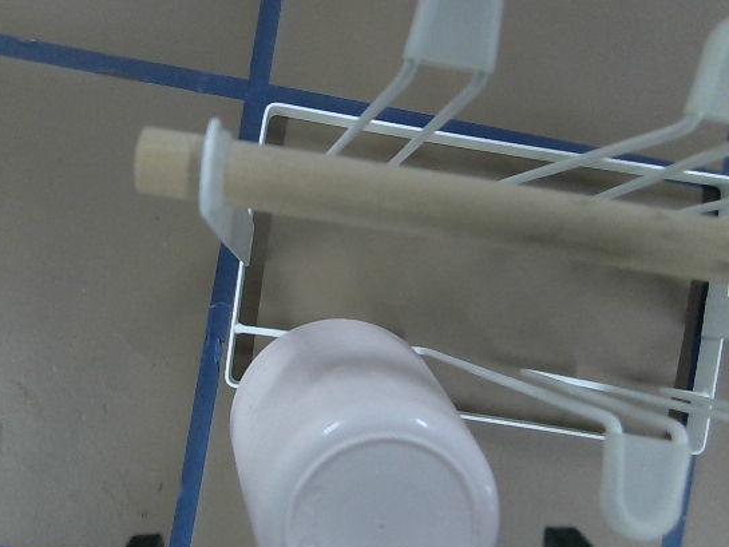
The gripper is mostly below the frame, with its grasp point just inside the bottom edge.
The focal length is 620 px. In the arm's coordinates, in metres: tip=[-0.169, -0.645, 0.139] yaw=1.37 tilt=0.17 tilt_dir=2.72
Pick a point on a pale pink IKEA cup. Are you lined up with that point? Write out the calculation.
Pale pink IKEA cup: at (364, 522)
Going straight down, the gripper lands at: (349, 544)
Offset right in the image ~ 0.002 m
Offset up in the image ~ 0.012 m
Image right, in the arm's axes = (cos(yaw), sin(yaw)) = (cos(1.37), sin(1.37)) = (0.199, 0.980)
Image up, in the arm's axes = (-sin(yaw), cos(yaw)) = (-0.980, 0.199)
Move = offset right * image right + offset up * image up = 0.002 * (0.199, 0.980) + 0.012 * (-0.980, 0.199) = (-0.011, 0.004) m
New position = tip + move = (-0.169, -0.645) + (-0.011, 0.004) = (-0.180, -0.641) m
Distance to move = sqrt((-0.011)**2 + 0.004**2) = 0.012 m
Lined up (within 0.02 m)? 0.012 < 0.02, so yes
